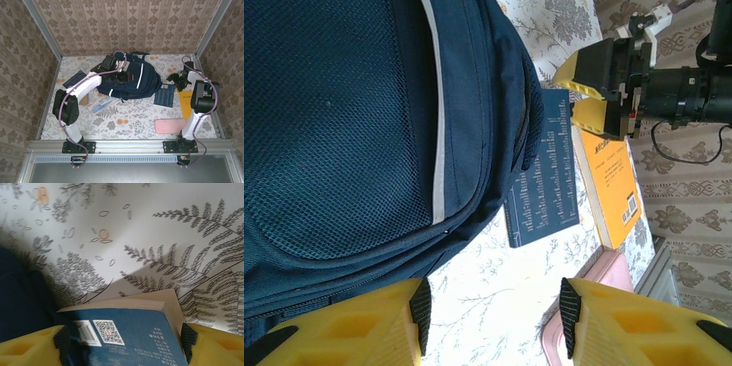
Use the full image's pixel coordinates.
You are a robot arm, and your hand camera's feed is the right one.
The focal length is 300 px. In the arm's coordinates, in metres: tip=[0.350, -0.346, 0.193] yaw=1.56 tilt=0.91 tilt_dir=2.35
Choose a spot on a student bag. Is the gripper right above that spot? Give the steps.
Student bag: pixel (344, 130)
Where the gripper would land: (364, 262)
Offset right in the image: about -0.021 m
Offset up in the image: about 0.075 m
Image right, in the arm's axes = (cos(yaw), sin(yaw)) = (cos(1.56), sin(1.56)) = (0.011, 1.000)
Image up, in the arm's axes = (-sin(yaw), cos(yaw)) = (-1.000, 0.011)
Move = offset right * image right + offset up * image up = -0.021 * (0.011, 1.000) + 0.075 * (-1.000, 0.011) = (-0.075, -0.020) m
Target = tip + move = (0.350, -0.346) + (-0.075, -0.020) = (0.275, -0.366) m
Length of the move = sqrt((-0.075)^2 + (-0.020)^2) = 0.078 m
Lined up (within 0.02 m)? 0.078 >= 0.02, so no
